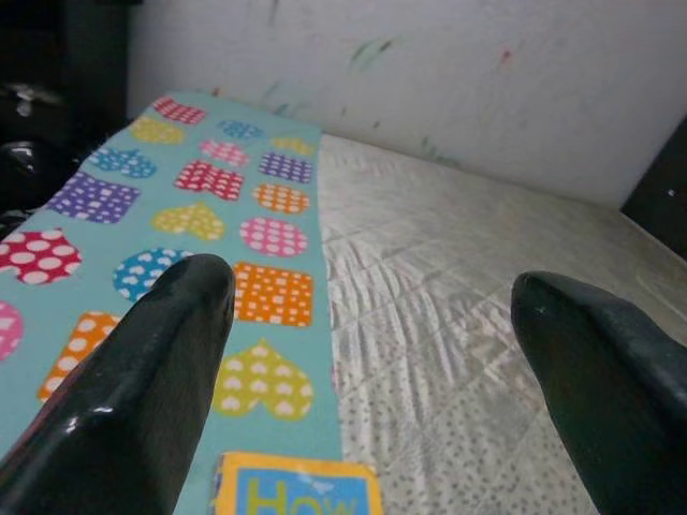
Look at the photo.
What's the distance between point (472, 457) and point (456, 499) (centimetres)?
about 6.3 centimetres

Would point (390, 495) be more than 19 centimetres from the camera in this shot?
yes

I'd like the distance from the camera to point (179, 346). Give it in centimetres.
about 6.9 centimetres

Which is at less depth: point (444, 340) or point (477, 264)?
point (444, 340)

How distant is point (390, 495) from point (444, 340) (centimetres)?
about 28.5 centimetres

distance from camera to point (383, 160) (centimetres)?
about 133.0 centimetres

